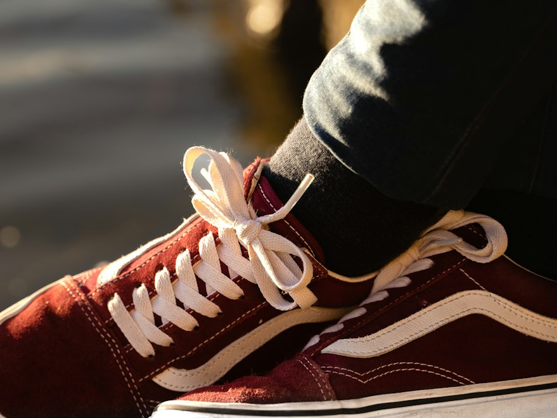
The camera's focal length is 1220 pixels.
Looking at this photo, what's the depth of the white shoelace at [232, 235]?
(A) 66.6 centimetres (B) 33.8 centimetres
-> A
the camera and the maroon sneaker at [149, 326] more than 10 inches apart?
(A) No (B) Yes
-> B
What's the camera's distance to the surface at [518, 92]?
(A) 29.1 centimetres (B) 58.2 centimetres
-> B
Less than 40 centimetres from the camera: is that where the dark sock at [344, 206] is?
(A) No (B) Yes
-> A
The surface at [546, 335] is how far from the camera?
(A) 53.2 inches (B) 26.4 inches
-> B
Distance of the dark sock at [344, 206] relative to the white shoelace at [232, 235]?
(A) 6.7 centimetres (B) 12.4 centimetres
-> A
